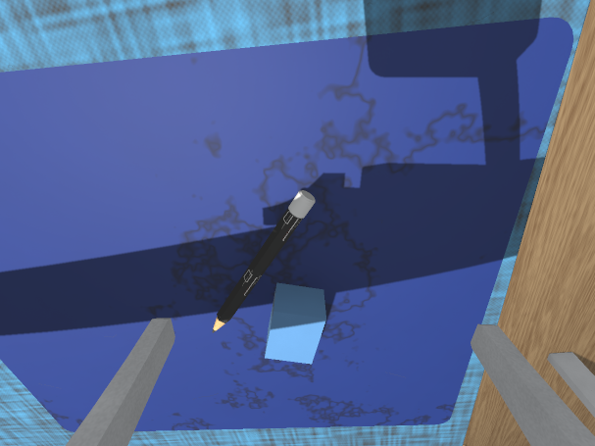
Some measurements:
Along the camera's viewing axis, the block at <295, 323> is 181 mm out.
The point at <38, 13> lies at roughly 124 mm from the camera.
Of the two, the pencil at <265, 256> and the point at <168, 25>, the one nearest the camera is the point at <168, 25>.
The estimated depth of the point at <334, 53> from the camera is 130 mm.
